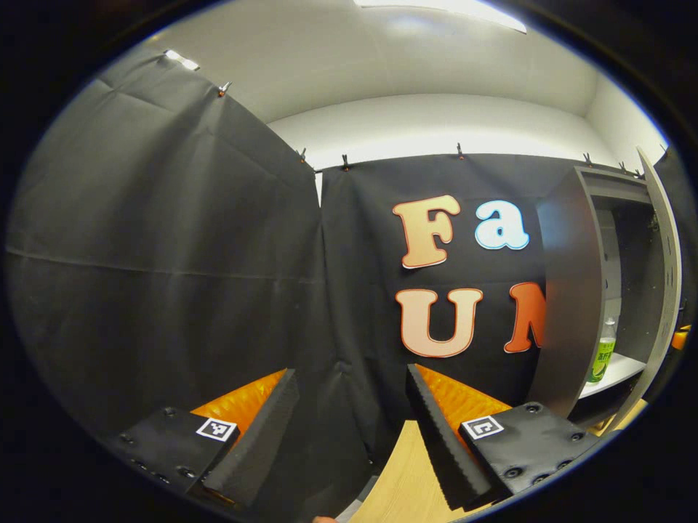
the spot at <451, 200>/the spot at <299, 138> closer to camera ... The spot at <451, 200>
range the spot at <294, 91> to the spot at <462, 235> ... 217.6 centimeters
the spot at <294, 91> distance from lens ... 164.6 centimeters
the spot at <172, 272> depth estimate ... 36.2 centimeters
